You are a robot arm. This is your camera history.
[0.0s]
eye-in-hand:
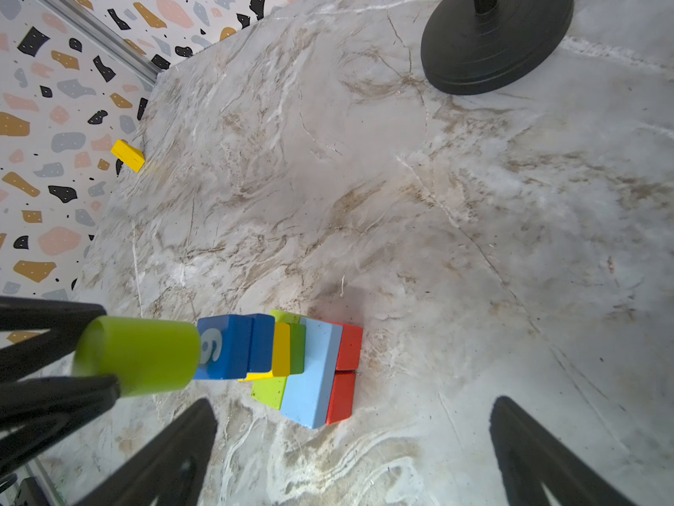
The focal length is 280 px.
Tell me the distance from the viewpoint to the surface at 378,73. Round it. 29 cm
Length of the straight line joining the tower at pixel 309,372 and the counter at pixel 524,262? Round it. 15 cm
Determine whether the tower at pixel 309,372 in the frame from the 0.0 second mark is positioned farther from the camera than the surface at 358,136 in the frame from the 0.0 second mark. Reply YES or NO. NO
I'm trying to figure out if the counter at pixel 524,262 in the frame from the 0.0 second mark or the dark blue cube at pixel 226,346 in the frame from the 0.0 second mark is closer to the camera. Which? the dark blue cube
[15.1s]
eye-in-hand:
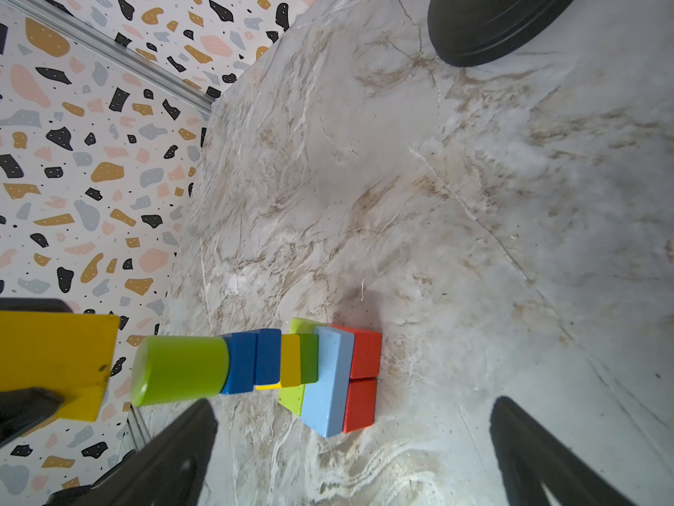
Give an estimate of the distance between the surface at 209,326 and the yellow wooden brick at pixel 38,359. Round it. 38 cm
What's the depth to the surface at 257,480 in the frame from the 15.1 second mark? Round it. 29 cm
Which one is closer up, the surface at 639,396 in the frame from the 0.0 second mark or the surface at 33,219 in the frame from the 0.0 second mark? the surface at 639,396 in the frame from the 0.0 second mark
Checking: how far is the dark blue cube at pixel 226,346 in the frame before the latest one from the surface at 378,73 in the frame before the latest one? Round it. 28 cm
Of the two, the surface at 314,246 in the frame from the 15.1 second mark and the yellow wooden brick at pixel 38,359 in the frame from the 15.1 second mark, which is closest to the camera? the yellow wooden brick at pixel 38,359 in the frame from the 15.1 second mark
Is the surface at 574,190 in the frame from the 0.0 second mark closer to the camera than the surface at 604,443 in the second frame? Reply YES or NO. NO
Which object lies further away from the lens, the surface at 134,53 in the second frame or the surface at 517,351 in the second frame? the surface at 134,53 in the second frame
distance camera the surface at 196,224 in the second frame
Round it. 63 cm
